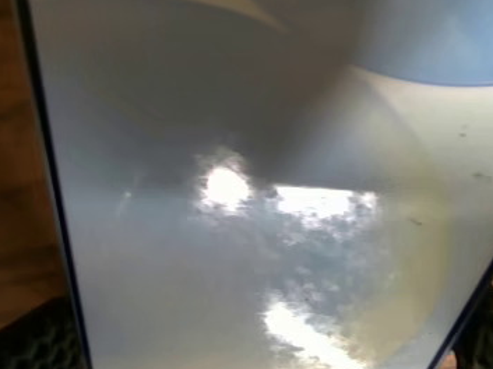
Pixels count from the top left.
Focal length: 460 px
**Question:** What's the hand-relative offset to the phone in meters?
**Answer:** 0.011 m to the right, 0.055 m up, 0.009 m back

